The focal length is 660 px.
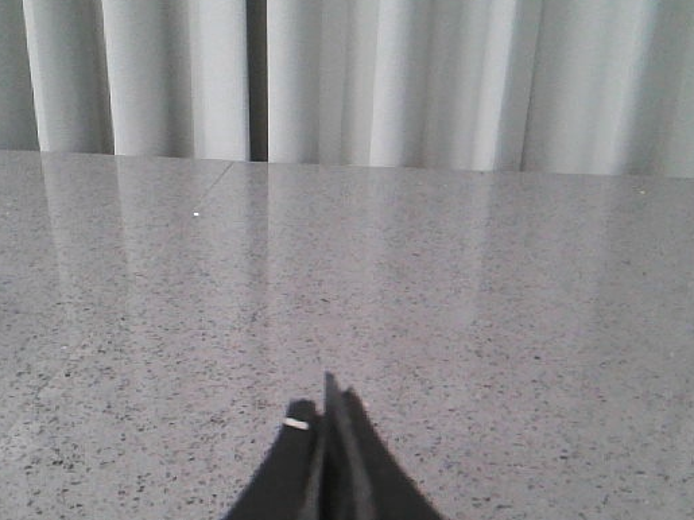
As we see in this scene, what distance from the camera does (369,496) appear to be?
81 mm

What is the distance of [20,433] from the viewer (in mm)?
270

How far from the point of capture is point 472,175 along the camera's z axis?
0.724 m

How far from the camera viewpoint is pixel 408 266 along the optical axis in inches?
18.17

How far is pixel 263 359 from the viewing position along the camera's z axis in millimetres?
335

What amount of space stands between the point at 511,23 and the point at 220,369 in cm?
49.4

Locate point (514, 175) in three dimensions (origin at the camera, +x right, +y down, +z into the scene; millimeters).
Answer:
(181, -91, 732)

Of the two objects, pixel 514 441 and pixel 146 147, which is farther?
pixel 146 147

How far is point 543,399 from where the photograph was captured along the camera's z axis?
0.314 m

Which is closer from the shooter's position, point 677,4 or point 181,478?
point 181,478

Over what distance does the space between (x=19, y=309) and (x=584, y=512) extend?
12.20 inches

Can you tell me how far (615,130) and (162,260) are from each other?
499mm

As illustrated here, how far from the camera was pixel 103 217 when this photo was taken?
0.538 metres

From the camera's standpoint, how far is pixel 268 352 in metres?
0.341

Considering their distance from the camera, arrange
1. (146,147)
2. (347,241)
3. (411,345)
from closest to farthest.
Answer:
(411,345)
(347,241)
(146,147)

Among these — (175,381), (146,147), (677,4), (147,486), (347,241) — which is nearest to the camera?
(147,486)

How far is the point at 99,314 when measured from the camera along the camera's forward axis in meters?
0.373

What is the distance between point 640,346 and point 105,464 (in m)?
0.278

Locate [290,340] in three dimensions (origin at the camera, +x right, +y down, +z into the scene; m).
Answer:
(-0.030, 0.043, 0.354)

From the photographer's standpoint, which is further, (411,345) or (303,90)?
(303,90)

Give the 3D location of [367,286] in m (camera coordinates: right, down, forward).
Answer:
(0.013, 0.017, 0.426)

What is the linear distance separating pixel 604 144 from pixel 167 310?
0.527 metres

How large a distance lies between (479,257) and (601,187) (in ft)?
0.911
